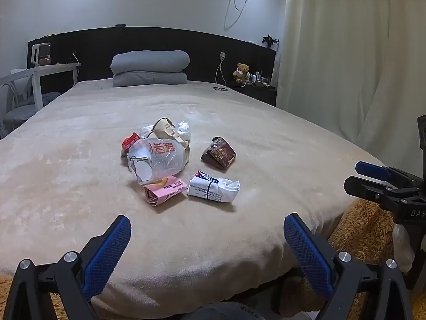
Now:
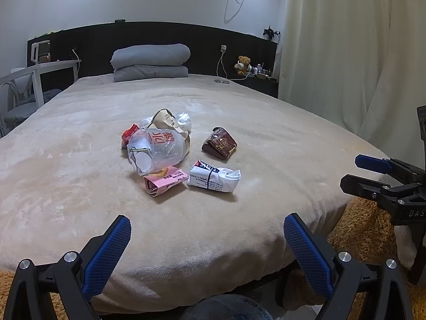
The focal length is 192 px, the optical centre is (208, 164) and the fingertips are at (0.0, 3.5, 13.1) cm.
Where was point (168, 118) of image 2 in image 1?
[168, 127]
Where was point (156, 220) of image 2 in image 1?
[155, 230]
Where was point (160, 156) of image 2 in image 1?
[160, 167]
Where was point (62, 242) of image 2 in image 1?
[61, 249]
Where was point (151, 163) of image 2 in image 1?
[151, 173]
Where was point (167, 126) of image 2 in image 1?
[167, 136]
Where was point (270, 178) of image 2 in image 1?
[268, 188]
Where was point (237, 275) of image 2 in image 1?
[235, 283]
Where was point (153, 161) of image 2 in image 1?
[154, 171]
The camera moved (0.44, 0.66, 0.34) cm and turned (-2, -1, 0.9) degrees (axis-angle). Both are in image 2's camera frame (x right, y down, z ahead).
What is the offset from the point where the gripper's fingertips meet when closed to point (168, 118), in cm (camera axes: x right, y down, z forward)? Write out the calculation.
Same point in image 1: (168, 127)
Lens distortion: small
With the camera's turn undone = (168, 127) rotated by (2, 1, -0.9) degrees = (171, 121)
Shift in x = 171 − 168 = 3 px, too small to triangulate
Depth ≈ 34.3 cm
Right of the camera ≈ -7.3 cm
Down from the camera ≈ -8.6 cm
Offset = (right, down, depth) − fingertips = (-7.3, -8.6, 34.3) − (0.0, 3.5, 13.1) = (-7.3, -12.1, 21.2) cm
Is that point where the fingertips would close? no
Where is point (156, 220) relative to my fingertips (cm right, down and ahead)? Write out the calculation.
Same point in image 1: (155, 230)
Lens distortion: small
With the camera's turn undone = (155, 230) rotated by (2, 1, -0.9) degrees = (160, 223)
Shift in x = 160 − 156 = 4 px, too small to triangulate
Depth ≈ 24.1 cm
Right of the camera ≈ -6.9 cm
Down from the camera ≈ 7.4 cm
Offset = (right, down, depth) − fingertips = (-6.9, 7.4, 24.1) − (0.0, 3.5, 13.1) = (-6.9, 3.9, 11.0) cm
Is that point where the fingertips would close? no
